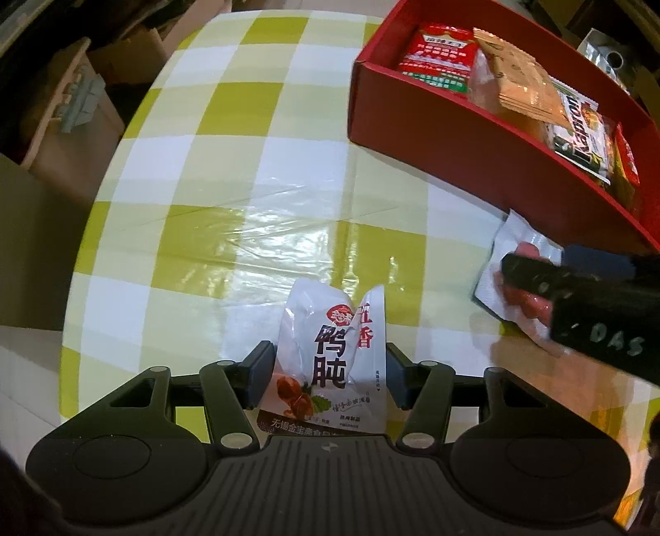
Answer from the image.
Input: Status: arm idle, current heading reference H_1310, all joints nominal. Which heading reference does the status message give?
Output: The heading reference given is H_1310.
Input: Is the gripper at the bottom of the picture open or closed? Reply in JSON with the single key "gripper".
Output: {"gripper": "open"}
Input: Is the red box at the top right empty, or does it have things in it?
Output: It has things in it
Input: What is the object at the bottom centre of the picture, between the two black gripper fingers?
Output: It is a mostly white snack packet with Chinese writing on it.
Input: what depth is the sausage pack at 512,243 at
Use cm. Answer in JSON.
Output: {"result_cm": 17.0}
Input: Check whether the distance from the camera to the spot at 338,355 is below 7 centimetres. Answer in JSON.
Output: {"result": false}
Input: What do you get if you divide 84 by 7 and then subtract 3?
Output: Nine
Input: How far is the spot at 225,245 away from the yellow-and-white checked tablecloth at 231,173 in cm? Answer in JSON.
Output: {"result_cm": 4.8}
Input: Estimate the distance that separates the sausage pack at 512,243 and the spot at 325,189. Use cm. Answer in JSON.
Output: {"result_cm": 12.3}
